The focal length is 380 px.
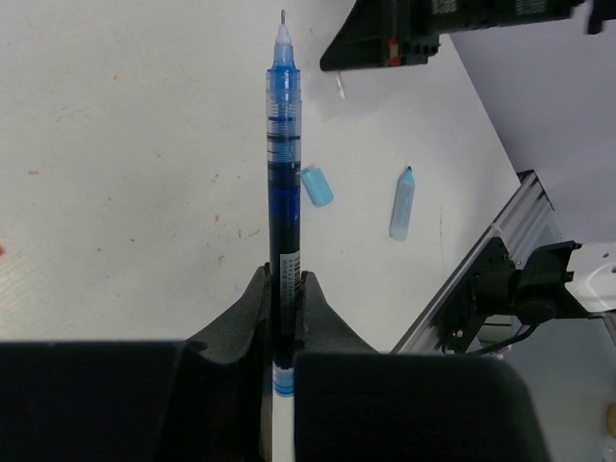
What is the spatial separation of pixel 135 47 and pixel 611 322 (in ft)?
3.220

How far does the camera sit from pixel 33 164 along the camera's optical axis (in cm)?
28.8

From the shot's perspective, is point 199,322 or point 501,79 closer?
point 199,322

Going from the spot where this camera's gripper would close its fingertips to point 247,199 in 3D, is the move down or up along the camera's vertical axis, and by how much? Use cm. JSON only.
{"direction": "up", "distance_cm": 5.2}

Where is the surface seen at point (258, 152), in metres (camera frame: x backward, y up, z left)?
(-0.393, 0.084, 0.050)

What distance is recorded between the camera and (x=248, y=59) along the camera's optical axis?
1.315 feet

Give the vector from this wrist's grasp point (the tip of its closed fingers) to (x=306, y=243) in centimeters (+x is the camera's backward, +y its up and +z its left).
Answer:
(-26.1, 0.6, -0.6)

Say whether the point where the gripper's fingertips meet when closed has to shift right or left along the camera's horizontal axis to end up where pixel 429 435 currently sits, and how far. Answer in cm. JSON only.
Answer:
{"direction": "right", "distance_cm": 1.6}

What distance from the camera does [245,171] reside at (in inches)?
15.09

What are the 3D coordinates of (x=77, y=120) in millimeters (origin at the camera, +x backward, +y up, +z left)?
(-308, 93, 189)

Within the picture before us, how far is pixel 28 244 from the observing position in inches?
11.01

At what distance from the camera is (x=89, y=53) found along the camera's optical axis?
0.319m

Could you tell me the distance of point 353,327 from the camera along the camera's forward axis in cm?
43.1

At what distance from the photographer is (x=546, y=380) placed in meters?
0.628

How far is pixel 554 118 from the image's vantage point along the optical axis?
0.613 m

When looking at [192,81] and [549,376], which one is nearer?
[192,81]

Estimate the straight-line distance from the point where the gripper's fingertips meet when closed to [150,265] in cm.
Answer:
21.7

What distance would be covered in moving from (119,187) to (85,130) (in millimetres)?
53

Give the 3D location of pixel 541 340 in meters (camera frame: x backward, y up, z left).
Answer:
(-0.633, -0.181, -0.398)

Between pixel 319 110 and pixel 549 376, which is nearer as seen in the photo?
pixel 319 110

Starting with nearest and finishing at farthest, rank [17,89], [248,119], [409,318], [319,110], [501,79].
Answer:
[17,89]
[248,119]
[319,110]
[409,318]
[501,79]

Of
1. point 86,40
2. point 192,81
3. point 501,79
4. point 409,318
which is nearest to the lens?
point 86,40

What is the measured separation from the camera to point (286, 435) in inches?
2.75

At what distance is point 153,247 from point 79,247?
5.6 cm

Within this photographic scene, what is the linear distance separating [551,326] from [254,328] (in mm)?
734

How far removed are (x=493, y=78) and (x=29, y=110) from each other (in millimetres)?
661

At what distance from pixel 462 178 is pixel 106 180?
1.589 ft
